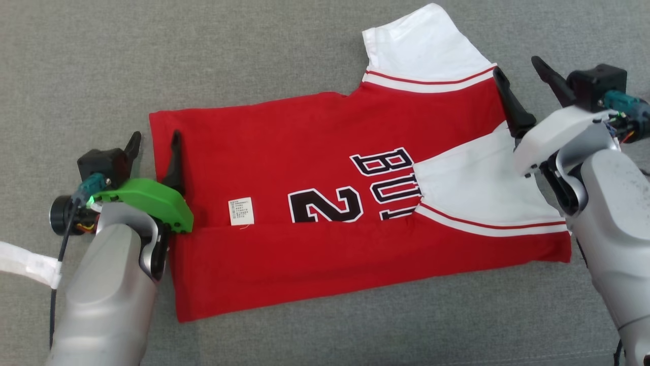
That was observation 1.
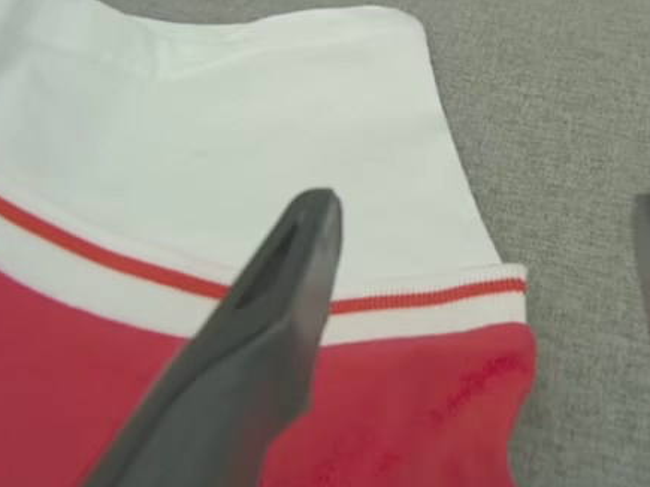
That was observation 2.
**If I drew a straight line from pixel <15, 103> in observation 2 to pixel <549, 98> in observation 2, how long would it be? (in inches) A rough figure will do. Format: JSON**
{"result_in": 6}

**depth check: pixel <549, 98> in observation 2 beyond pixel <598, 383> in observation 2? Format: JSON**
{"result": true}

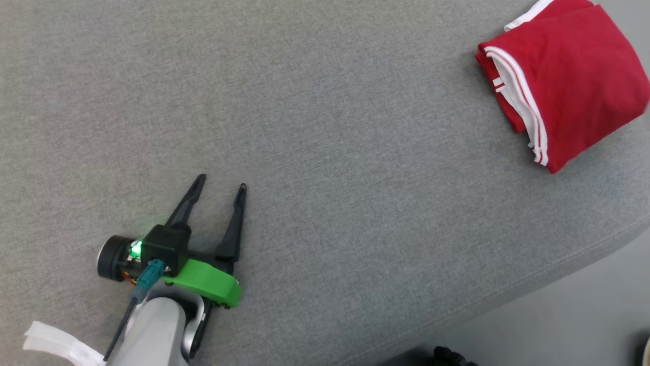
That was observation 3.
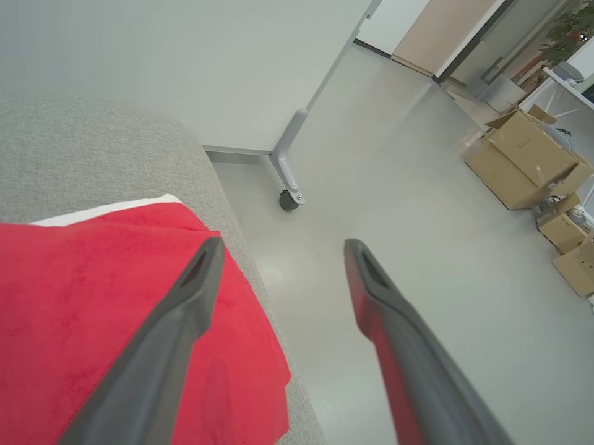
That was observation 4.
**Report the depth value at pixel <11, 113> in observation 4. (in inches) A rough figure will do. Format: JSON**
{"result_in": 9}

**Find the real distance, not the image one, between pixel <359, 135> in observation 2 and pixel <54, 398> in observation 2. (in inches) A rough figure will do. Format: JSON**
{"result_in": 4}

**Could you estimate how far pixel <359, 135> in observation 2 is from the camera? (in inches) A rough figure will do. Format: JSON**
{"result_in": 8}

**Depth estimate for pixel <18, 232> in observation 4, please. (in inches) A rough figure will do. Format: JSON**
{"result_in": 6}

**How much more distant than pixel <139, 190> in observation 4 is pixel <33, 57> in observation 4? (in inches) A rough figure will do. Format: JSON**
{"result_in": 7}

